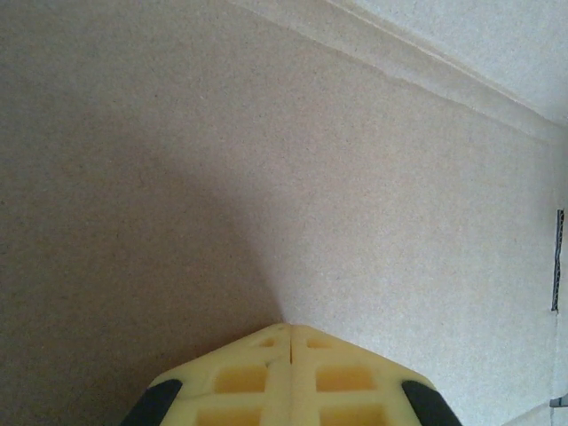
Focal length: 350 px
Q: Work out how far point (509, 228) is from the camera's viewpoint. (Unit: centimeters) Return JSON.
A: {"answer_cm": 16.7}
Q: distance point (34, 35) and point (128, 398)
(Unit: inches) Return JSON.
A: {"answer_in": 2.9}
